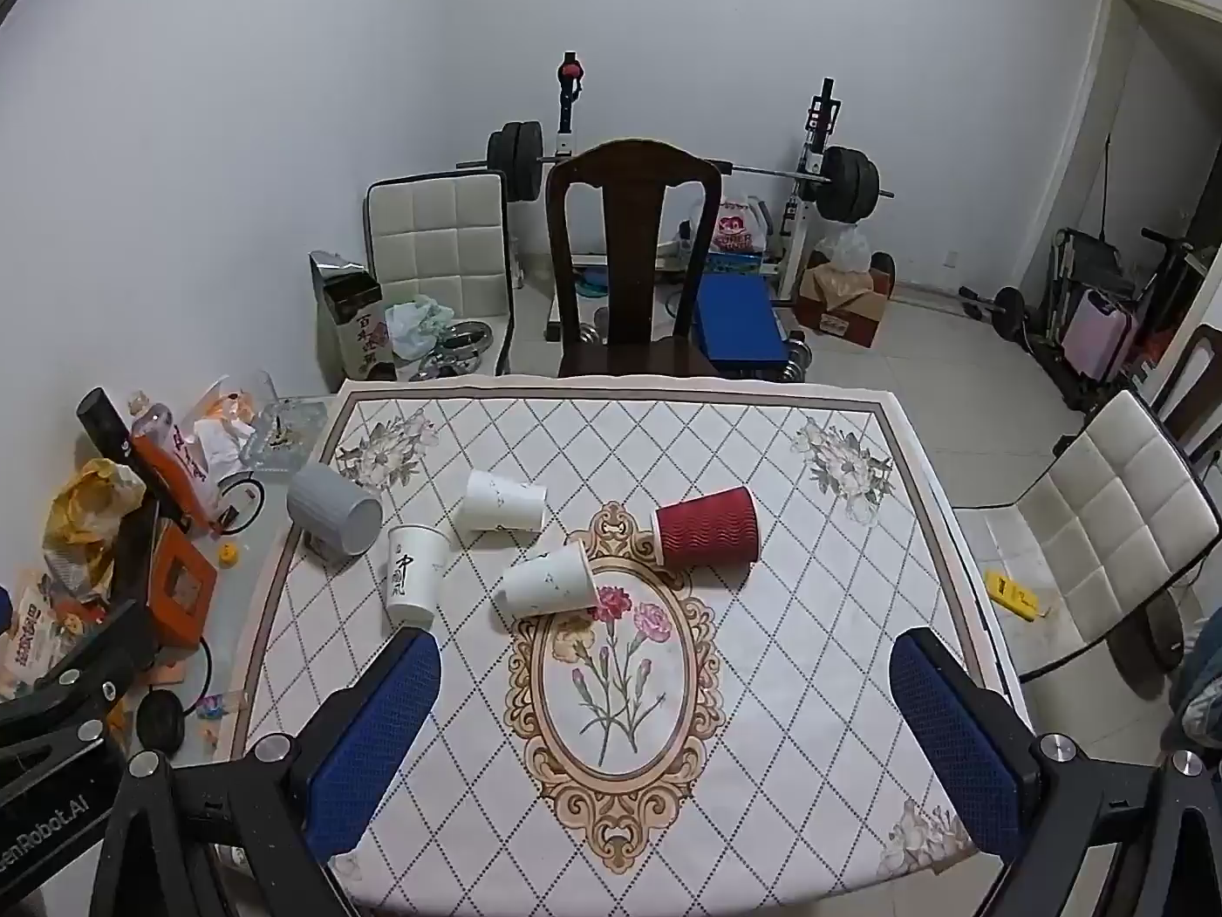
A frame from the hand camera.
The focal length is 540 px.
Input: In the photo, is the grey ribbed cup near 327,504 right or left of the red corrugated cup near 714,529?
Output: left
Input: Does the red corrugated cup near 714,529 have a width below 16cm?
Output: yep
